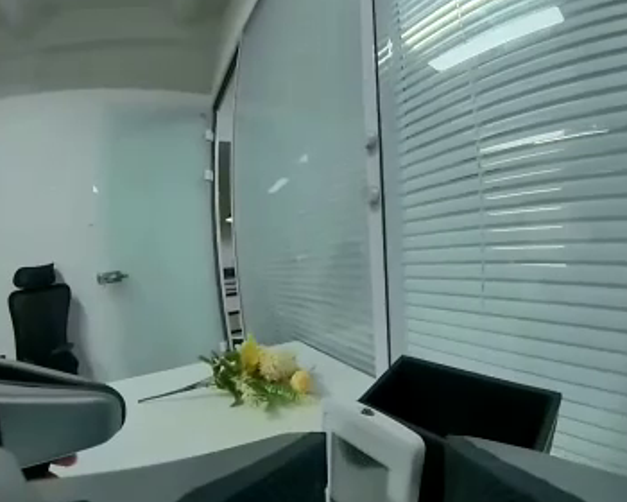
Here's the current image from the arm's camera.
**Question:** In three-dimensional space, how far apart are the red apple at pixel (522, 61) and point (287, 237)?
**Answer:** I don't see the red apple anywhere in the frame.

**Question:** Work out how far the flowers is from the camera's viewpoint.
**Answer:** Estimated at 0.41 m.

